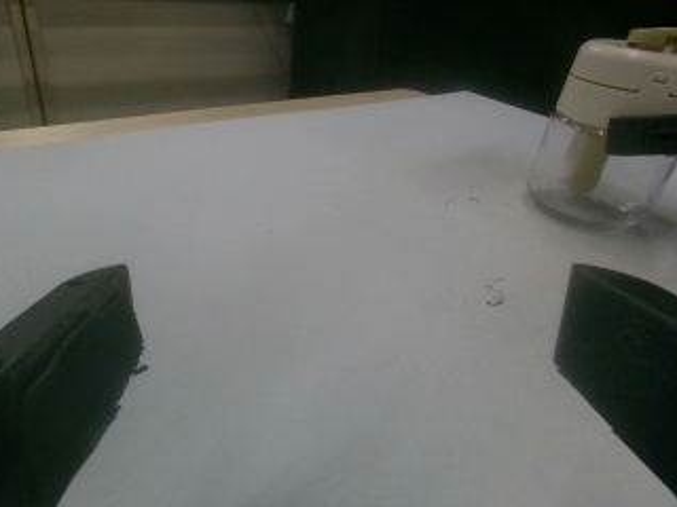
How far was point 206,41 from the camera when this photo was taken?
1.490 metres

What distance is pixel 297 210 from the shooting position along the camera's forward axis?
30.1 cm

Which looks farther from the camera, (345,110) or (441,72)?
(441,72)

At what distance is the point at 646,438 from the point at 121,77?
157.9 cm

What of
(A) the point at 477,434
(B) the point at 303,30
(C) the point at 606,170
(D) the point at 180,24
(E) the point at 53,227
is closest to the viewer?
(A) the point at 477,434

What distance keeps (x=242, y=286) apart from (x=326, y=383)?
70 mm

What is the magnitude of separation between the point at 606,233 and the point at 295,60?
4.945ft

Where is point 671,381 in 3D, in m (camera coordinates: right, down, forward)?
(0.049, 0.019, 0.073)

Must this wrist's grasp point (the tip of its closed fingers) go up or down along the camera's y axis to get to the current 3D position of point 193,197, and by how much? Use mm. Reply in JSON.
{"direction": "up", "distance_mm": 43}

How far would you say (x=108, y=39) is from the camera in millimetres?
1277

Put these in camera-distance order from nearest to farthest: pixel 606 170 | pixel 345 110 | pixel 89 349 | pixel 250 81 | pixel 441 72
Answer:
pixel 89 349
pixel 606 170
pixel 345 110
pixel 441 72
pixel 250 81

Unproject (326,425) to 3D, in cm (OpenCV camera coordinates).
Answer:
(-0.4, 6.2, 16.5)

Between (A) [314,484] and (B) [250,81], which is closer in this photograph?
(A) [314,484]

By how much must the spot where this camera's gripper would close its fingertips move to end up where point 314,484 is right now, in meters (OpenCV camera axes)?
(-0.008, 0.068, 0.033)

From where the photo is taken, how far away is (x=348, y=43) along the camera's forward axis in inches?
53.07

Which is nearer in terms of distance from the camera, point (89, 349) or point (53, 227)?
point (89, 349)

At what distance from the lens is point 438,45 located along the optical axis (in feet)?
3.426

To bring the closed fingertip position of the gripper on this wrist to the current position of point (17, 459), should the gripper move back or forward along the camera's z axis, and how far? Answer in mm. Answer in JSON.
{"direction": "back", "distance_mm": 59}

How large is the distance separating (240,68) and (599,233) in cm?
154.6

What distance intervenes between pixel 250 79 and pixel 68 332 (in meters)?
1.774

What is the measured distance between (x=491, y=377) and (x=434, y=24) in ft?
3.361

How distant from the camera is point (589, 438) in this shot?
0.600 ft

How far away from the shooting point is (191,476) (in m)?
0.140

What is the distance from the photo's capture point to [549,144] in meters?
0.349

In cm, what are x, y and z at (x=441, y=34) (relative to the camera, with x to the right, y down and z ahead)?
(22.4, -48.4, 103.1)

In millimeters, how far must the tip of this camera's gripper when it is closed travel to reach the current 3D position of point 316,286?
123

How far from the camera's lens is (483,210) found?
34.6 cm
